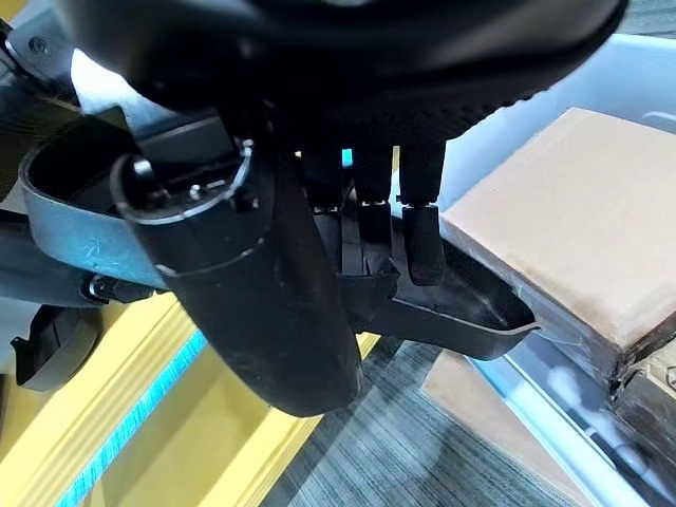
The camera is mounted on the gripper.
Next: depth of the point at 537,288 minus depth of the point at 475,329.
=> 0.19 metres farther.
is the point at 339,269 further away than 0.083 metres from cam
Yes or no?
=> Yes.
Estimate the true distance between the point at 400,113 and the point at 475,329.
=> Around 0.12 metres.
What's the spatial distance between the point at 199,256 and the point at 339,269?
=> Approximately 0.06 metres.
